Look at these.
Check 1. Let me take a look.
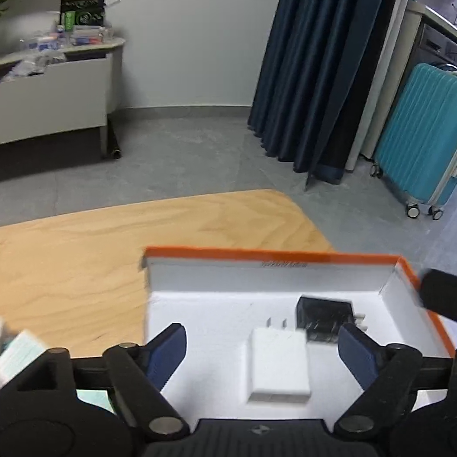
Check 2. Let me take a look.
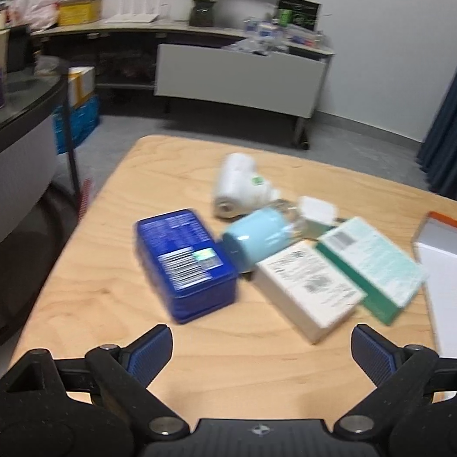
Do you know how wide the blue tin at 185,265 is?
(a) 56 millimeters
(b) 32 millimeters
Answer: (a) 56 millimeters
